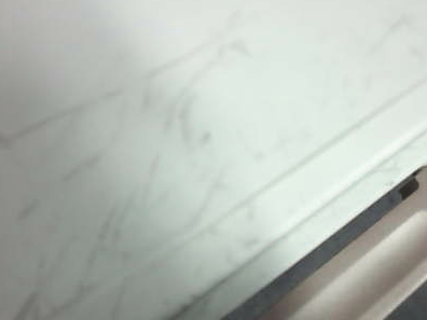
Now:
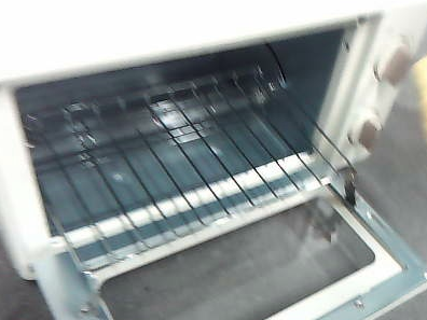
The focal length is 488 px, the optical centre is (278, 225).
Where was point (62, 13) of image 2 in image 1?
out of view
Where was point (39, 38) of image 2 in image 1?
out of view
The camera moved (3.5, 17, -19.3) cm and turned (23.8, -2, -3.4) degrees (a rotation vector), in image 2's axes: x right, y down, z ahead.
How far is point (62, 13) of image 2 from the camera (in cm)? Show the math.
In image 1: out of view, so can't triangulate
Estimated depth ≈ 27.9 cm
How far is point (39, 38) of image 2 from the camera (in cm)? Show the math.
In image 1: out of view, so can't triangulate
Estimated depth ≈ 26.1 cm
